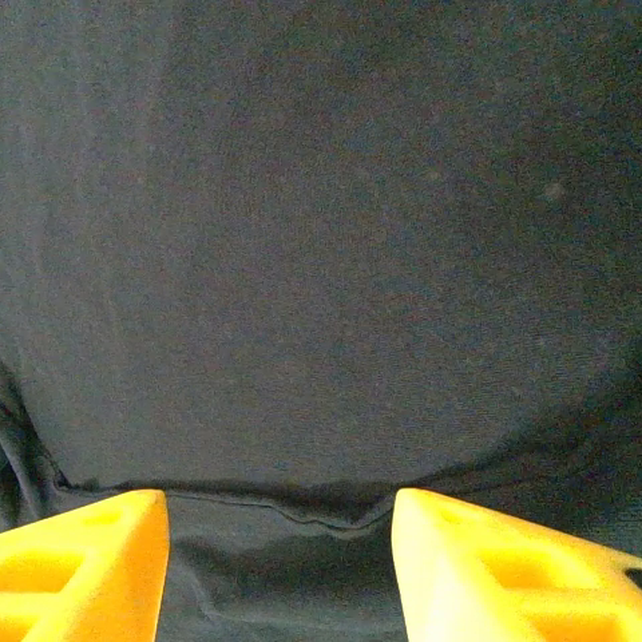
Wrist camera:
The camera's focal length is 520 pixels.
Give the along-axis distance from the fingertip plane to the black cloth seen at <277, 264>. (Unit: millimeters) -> 84 mm
